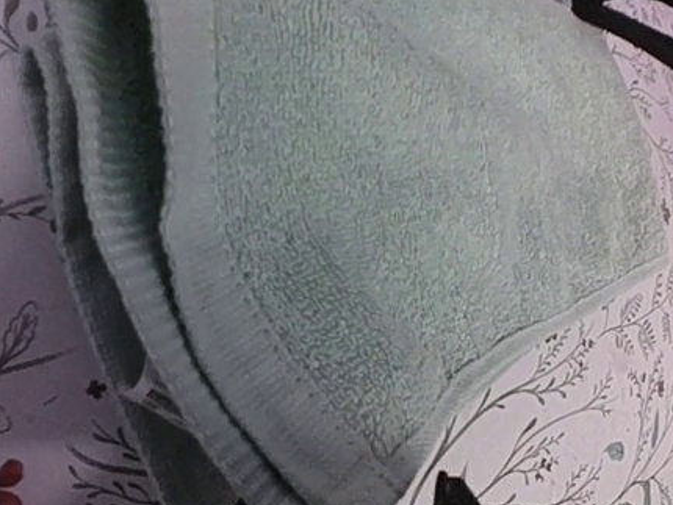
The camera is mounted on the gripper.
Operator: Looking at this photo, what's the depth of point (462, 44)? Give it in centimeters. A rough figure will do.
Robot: Its depth is about 16cm.
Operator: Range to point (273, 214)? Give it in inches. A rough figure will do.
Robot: That's 4in.
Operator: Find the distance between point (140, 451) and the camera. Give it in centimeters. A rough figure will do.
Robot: It's roughly 10cm from the lens.
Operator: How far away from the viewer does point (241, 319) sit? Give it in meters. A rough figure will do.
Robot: I'd say 0.09m.
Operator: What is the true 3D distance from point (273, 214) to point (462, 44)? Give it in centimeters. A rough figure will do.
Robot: It's about 10cm.
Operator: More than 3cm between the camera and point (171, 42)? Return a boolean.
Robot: True
